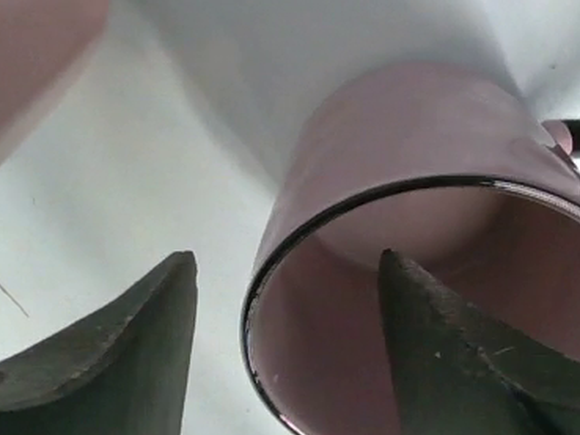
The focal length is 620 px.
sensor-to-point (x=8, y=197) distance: 23.3 cm.
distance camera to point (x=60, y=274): 24.9 cm.
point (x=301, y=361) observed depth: 16.1 cm.
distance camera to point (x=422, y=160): 12.0 cm.
